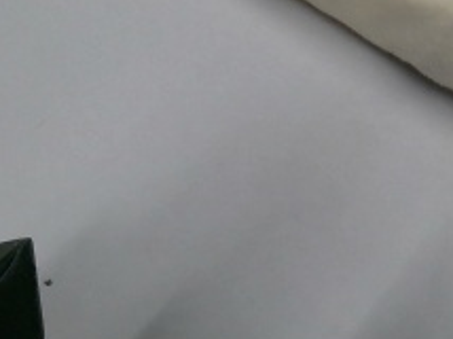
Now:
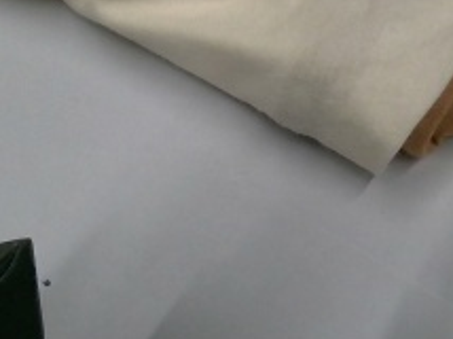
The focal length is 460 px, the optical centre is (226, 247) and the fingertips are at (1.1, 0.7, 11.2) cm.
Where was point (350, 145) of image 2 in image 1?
out of view
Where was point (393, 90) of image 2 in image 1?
out of view
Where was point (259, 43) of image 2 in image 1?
out of view
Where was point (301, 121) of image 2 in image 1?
[452, 72]
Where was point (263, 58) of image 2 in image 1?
[428, 4]
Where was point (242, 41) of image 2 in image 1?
out of view
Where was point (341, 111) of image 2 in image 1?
out of view
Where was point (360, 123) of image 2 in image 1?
out of view
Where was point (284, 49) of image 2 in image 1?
out of view
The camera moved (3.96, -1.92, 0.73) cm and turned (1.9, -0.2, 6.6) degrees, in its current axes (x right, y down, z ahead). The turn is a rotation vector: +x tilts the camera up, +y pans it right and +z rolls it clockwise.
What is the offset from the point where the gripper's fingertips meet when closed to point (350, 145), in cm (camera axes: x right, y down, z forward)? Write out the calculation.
Same point in image 1: out of view, so can't triangulate
Estimated depth ~ 12.4 cm
Right of the camera = (x - centre x) * depth / focal length = (350 - 226) * 12.4 / 460 = 3.3 cm
Down from the camera = (y - centre y) * depth / focal length = (145 - 247) * 12.4 / 460 = -2.7 cm
Offset = (right, down, depth) - fingertips = (3.3, -2.7, 12.4) - (1.1, 0.7, 11.2) = (2.2, -3.4, 1.2) cm
Is that point where the fingertips would close? no
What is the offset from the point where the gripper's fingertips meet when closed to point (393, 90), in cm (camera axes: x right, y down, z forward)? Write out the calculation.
Same point in image 1: out of view, so can't triangulate
Estimated depth ~ 11.4 cm
Right of the camera = (x - centre x) * depth / focal length = (393 - 226) * 11.4 / 460 = 4.1 cm
Down from the camera = (y - centre y) * depth / focal length = (90 - 247) * 11.4 / 460 = -3.9 cm
Offset = (right, down, depth) - fingertips = (4.1, -3.9, 11.4) - (1.1, 0.7, 11.2) = (3.0, -4.6, 0.2) cm
Is that point where the fingertips would close? no
